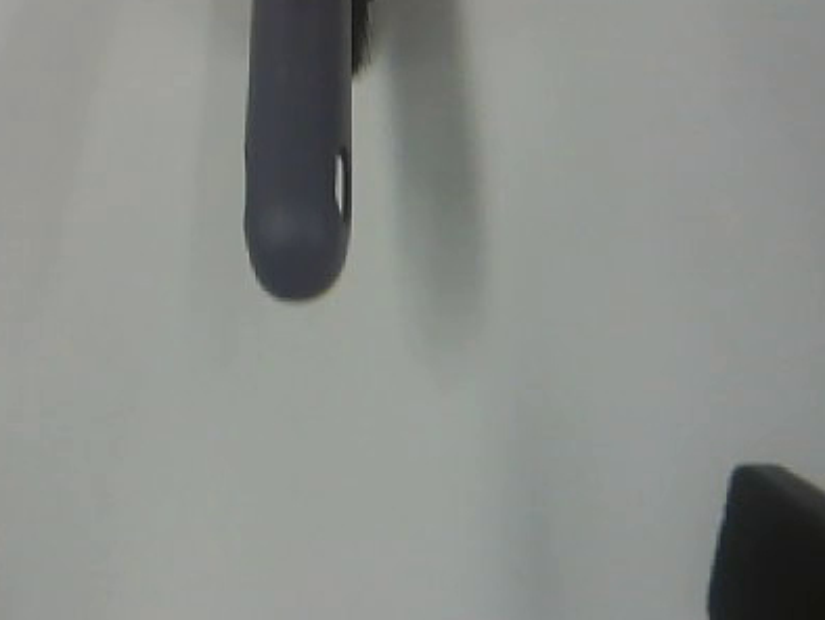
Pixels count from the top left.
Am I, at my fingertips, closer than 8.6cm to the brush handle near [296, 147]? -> No.
